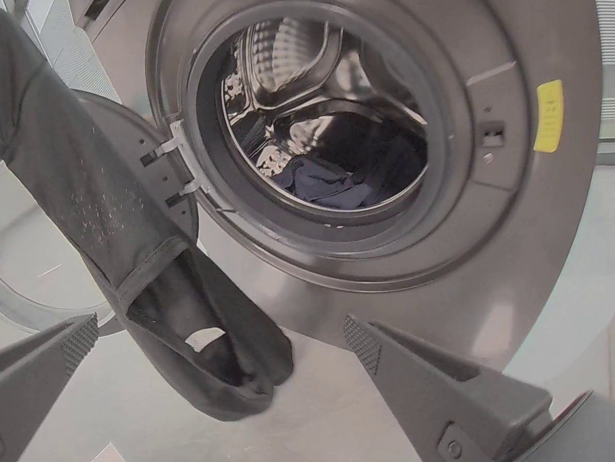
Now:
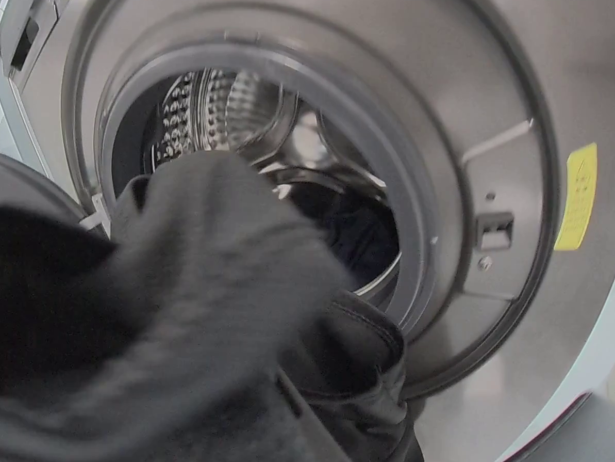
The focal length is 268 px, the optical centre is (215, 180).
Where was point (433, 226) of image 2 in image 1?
[450, 127]
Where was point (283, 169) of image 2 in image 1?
[325, 100]
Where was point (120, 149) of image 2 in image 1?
[203, 82]
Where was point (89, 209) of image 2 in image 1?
[168, 135]
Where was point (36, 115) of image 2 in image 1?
[112, 62]
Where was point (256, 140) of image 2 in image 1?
[300, 76]
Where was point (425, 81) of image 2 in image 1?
[440, 30]
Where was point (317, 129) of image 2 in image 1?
[358, 66]
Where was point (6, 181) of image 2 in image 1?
[98, 118]
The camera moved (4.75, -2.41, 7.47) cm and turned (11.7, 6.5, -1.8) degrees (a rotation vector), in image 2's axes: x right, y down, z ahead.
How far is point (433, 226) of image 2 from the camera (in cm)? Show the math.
Same point in image 1: (450, 127)
Lens distortion: too large to triangulate
Depth: about 12.1 cm
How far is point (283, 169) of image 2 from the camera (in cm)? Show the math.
Same point in image 1: (325, 100)
Lens distortion: too large to triangulate
Depth: about 48.1 cm
